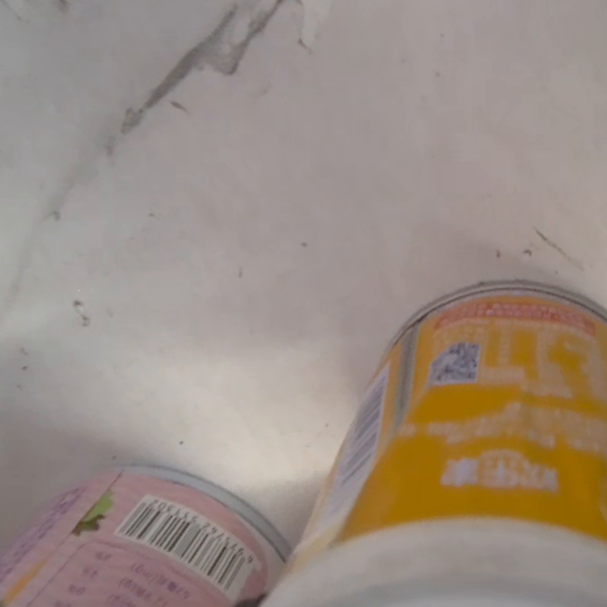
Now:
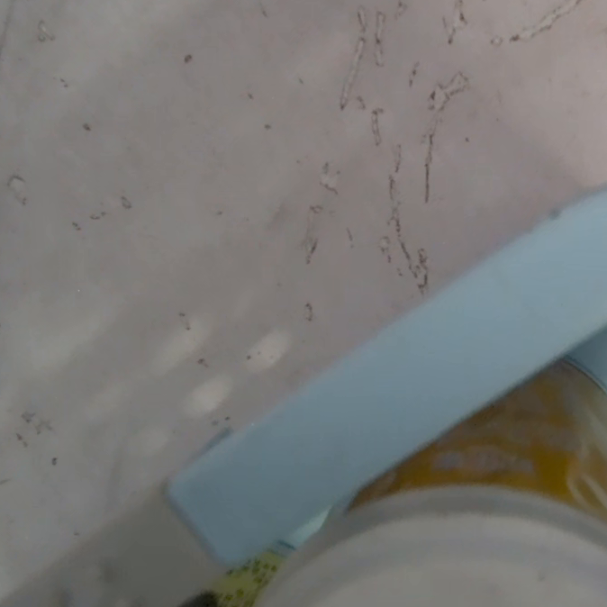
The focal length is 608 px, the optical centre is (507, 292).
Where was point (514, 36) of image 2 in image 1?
out of view
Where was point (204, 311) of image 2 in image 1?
out of view
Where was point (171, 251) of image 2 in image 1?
out of view
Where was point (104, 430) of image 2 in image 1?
out of view
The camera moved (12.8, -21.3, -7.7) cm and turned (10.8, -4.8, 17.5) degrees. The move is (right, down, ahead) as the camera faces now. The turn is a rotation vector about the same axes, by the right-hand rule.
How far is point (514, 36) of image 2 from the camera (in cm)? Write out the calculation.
Match in image 1: out of view, so can't triangulate
Depth ≈ 12.8 cm
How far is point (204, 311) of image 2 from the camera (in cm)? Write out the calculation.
Match in image 1: out of view, so can't triangulate
Depth ≈ 14.3 cm
